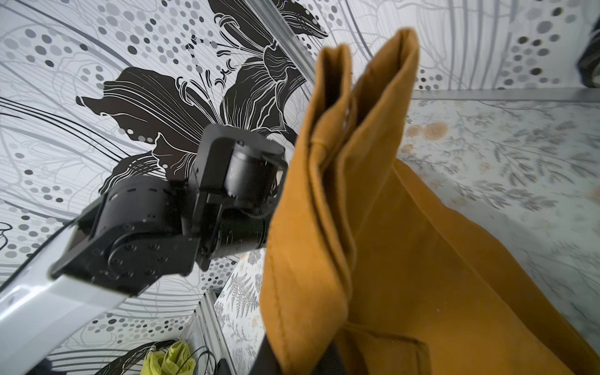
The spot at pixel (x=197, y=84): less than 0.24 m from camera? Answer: no
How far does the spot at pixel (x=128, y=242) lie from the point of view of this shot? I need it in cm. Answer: 15 cm
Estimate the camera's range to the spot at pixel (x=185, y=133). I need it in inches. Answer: 21 in
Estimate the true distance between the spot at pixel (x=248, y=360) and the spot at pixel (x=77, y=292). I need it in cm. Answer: 45 cm
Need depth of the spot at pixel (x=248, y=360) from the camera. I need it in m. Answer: 0.49 m
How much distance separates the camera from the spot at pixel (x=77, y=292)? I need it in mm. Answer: 156 mm
